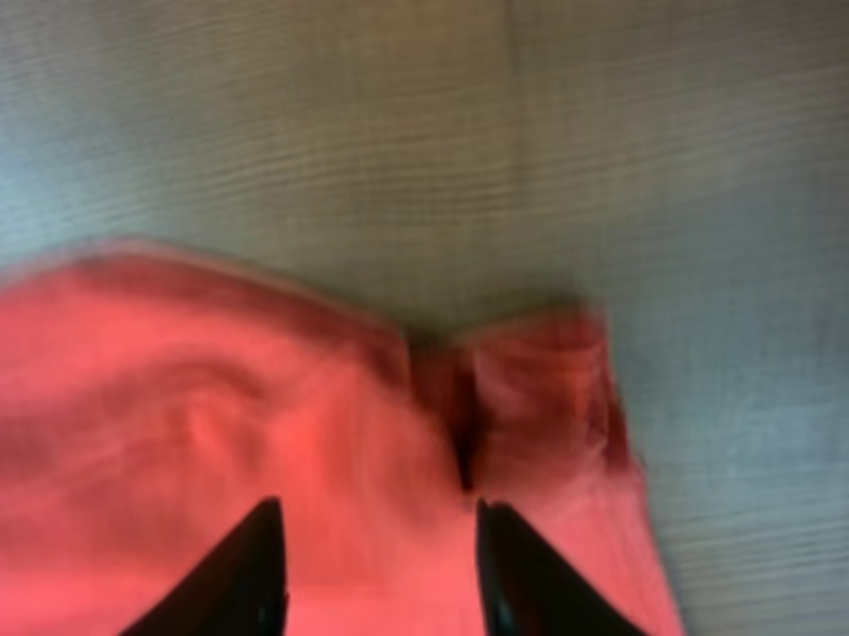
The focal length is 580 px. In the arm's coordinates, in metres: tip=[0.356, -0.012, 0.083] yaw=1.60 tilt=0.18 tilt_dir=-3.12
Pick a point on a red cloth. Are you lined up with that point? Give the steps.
Red cloth: at (75, 421)
Spot straight below the gripper: (395, 353)
Error right in the picture ~ -0.110 m
Error up in the picture ~ -0.027 m
Picture right, in the arm's axes = (cos(yaw), sin(yaw)) = (cos(1.60), sin(1.60)) = (-0.029, 1.000)
Picture up, in the arm's axes = (-sin(yaw), cos(yaw)) = (-1.000, -0.029)
Move = error right * picture right + error up * picture up = -0.110 * (-0.029, 1.000) + (-0.027) * (-1.000, -0.029) = (0.030, -0.109) m
New position = tip + move = (0.356, -0.012) + (0.030, -0.109) = (0.386, -0.121) m
Distance to move = sqrt(0.030**2 + (-0.109)**2) = 0.113 m
Lined up (within 0.02 m)? 0.113 >= 0.02, so no
